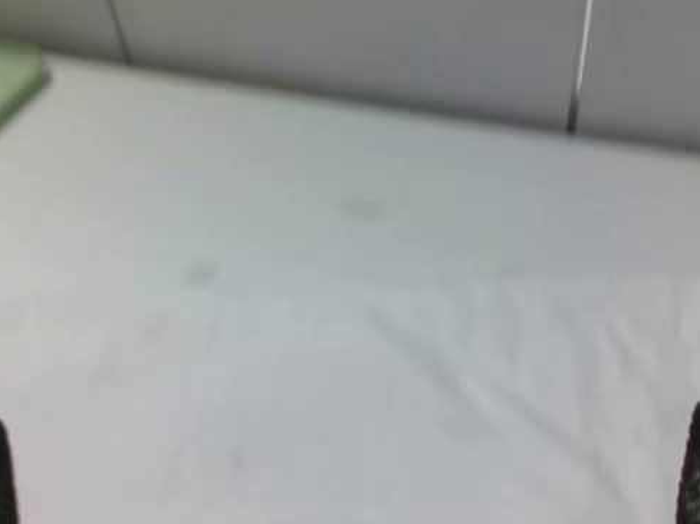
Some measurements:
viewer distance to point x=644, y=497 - 18 in.
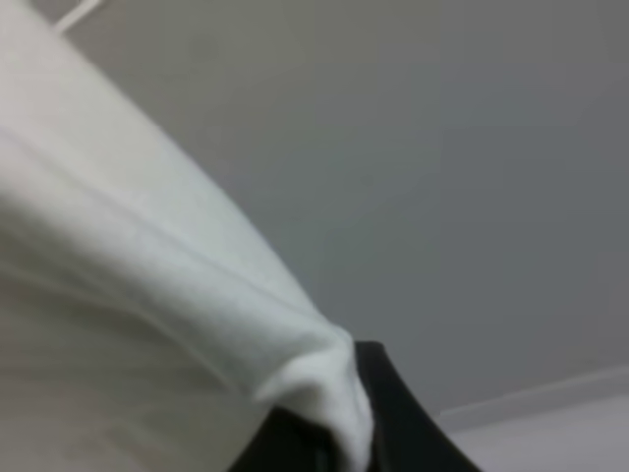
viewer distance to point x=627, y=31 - 5 in.
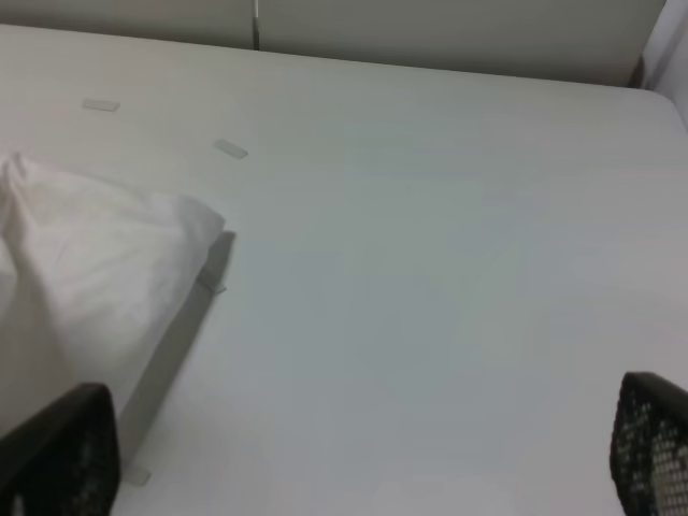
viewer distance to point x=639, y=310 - 18 in.
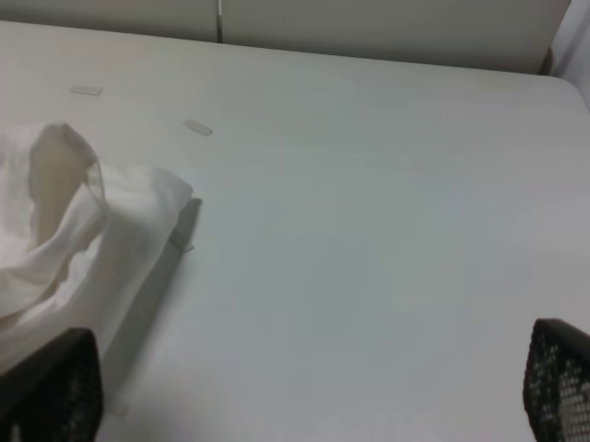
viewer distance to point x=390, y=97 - 24 in.
